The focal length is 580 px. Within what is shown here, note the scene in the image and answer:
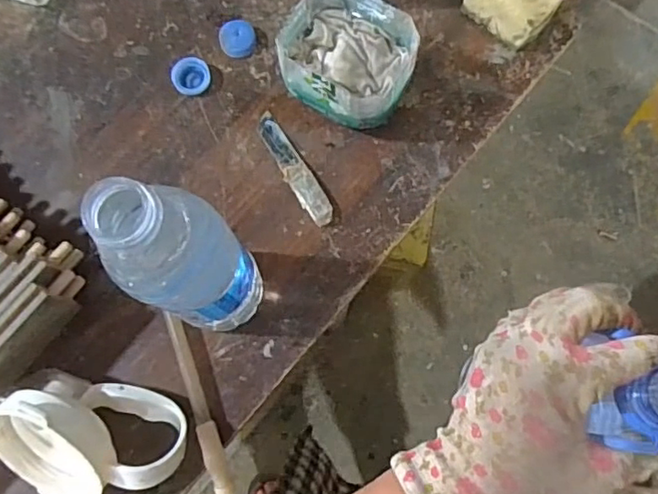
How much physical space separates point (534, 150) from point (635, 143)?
0.23 meters

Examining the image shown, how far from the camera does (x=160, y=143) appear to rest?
477 mm

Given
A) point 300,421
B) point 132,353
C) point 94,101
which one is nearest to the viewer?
point 132,353

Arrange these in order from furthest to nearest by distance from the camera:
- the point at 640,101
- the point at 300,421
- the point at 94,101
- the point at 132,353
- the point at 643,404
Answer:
the point at 640,101, the point at 300,421, the point at 94,101, the point at 132,353, the point at 643,404

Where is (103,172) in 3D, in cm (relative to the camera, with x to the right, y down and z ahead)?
(-18.3, -6.1, 47.4)

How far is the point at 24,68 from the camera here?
19.47 inches

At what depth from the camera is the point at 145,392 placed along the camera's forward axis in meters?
0.42

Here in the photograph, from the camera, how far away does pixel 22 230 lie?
0.42m

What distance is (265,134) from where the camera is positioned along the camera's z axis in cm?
47.8

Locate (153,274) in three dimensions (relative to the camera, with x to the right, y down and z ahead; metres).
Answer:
(-0.087, 0.013, 0.291)

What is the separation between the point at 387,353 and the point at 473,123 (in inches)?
32.08

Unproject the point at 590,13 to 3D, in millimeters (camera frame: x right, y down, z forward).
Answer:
(650, -580, 1399)

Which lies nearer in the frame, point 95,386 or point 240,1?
point 95,386

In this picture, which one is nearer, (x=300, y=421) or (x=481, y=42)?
(x=481, y=42)

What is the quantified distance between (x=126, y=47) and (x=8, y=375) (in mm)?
279

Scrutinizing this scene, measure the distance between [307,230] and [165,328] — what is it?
0.13 m

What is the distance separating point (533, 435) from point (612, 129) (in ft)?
4.07

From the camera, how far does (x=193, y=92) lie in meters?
0.49

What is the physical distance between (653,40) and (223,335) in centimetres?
136.7

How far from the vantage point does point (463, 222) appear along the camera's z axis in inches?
50.45

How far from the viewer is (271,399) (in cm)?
116.0

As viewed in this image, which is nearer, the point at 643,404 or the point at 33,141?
the point at 643,404

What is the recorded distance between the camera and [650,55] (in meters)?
1.34
